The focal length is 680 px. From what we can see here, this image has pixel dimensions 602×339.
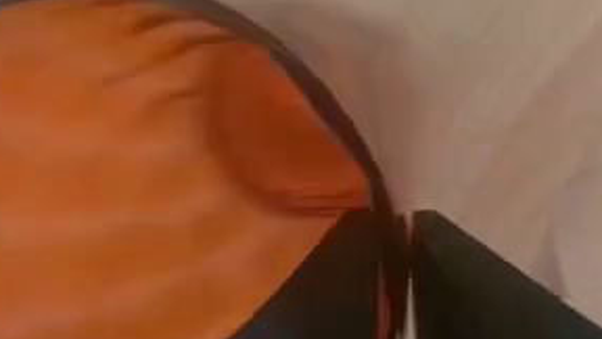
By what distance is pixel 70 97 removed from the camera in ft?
0.444

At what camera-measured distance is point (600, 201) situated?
0.254 meters

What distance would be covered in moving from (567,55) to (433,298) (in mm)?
172

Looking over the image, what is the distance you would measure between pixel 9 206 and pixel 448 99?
149mm

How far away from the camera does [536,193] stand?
238 millimetres

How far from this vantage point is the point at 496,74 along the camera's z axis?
0.229 metres

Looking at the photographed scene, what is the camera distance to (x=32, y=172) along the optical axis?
134 millimetres

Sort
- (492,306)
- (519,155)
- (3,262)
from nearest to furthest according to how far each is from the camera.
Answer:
(492,306)
(3,262)
(519,155)

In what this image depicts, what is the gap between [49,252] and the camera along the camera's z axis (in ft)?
0.438

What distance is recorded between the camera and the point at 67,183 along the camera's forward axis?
5.38 inches

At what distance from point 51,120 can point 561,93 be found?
0.549 feet

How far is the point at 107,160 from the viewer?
0.140m

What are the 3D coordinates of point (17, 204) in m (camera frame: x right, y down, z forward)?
(-0.054, 0.006, 0.133)

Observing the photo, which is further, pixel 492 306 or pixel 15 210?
pixel 15 210

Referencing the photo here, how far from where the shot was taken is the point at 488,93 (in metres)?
0.231

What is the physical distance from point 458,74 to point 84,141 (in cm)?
13.7

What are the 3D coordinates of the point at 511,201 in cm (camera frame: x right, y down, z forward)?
(7.3, 1.1, 23.7)

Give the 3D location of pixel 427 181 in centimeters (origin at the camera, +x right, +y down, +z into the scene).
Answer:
(4.4, 0.4, 23.7)

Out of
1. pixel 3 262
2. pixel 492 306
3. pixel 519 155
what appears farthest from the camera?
pixel 519 155

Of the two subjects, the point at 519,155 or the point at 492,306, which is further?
the point at 519,155

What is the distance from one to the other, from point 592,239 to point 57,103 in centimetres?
20.4

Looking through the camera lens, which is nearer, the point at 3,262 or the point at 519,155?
the point at 3,262

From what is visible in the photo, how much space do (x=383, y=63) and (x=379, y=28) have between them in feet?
0.040
